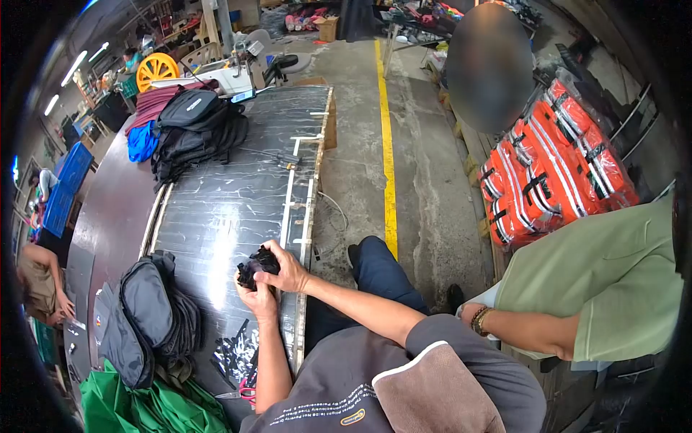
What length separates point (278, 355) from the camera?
41.8 cm

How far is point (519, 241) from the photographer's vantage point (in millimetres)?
1077

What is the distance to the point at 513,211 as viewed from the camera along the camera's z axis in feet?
3.597

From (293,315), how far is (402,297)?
30.1cm

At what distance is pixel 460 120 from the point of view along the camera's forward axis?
1750 millimetres

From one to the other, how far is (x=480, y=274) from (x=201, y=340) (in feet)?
5.220

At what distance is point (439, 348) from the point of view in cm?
20.6

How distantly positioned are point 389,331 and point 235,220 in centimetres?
51.8

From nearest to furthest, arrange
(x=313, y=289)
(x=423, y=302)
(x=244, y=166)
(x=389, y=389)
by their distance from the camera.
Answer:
(x=389, y=389) < (x=313, y=289) < (x=423, y=302) < (x=244, y=166)

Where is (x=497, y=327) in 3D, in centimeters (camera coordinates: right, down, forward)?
(32.3, 23.2, 36.7)

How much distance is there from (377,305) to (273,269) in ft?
0.782

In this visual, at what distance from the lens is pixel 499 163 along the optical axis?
4.142ft

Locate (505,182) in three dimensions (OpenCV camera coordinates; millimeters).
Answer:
(1010, -259, 1174)

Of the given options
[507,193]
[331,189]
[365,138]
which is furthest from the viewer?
[365,138]

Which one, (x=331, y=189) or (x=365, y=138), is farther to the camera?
(x=365, y=138)

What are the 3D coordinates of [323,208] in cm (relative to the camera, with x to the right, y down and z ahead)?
(-17.8, -8.8, 143.7)

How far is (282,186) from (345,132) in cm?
131.6

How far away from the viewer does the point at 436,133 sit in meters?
1.887

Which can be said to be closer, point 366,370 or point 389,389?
point 389,389

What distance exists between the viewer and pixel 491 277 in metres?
1.293

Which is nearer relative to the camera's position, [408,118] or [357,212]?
[357,212]

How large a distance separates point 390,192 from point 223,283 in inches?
49.33

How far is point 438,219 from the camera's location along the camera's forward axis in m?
1.502
